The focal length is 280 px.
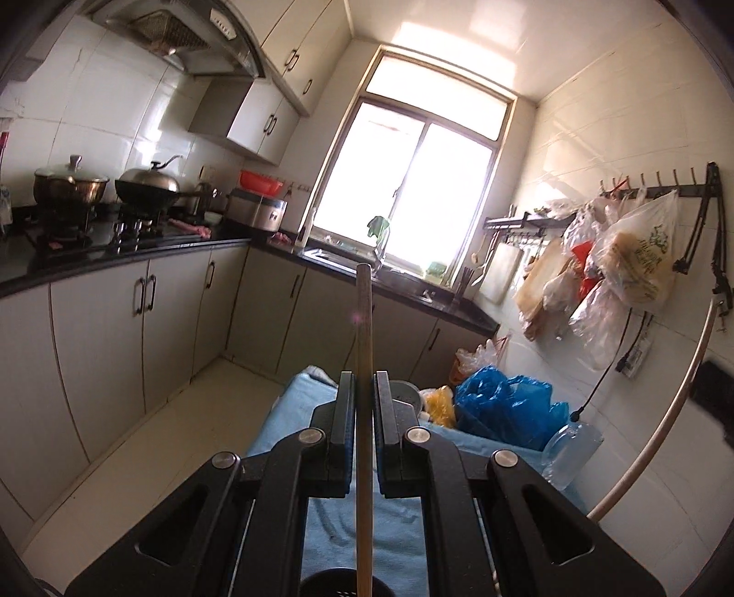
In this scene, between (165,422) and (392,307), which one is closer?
(165,422)

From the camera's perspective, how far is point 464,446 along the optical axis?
50.7 cm

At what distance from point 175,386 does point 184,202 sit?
1.041 meters

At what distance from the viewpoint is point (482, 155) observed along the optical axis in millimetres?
1787

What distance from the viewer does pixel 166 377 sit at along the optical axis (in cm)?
100.2

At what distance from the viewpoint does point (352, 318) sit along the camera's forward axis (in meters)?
1.474

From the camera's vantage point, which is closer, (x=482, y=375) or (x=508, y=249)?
(x=482, y=375)

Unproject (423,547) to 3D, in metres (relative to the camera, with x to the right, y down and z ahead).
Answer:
(0.075, 0.307, 0.258)

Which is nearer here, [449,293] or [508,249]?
[508,249]

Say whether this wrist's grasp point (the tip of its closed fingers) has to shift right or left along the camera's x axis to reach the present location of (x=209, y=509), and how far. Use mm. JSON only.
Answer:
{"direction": "left", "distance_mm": 36}

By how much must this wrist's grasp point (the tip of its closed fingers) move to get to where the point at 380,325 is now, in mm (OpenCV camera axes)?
(84, 59, 1342)

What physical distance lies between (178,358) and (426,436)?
133.2 centimetres

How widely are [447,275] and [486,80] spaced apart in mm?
1658

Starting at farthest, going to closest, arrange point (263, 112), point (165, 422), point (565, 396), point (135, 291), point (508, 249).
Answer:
1. point (508, 249)
2. point (263, 112)
3. point (165, 422)
4. point (565, 396)
5. point (135, 291)

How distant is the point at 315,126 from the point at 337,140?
20.1 cm

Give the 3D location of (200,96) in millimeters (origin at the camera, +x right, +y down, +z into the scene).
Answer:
(-888, -1143, 1008)

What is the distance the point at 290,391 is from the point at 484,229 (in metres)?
1.775

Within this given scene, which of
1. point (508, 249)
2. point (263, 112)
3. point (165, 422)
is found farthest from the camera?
point (508, 249)

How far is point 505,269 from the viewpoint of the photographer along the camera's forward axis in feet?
4.920

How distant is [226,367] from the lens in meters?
1.531

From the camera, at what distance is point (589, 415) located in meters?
0.593

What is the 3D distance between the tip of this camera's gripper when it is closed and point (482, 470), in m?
0.075

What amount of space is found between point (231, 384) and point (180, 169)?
1260mm

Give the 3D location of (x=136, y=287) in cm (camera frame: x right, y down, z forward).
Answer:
(-71.9, -6.2, 67.1)

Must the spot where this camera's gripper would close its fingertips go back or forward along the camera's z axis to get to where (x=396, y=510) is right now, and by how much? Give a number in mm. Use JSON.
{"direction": "forward", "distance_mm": 182}

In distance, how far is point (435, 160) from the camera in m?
1.828

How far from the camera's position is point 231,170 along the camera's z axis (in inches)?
66.12
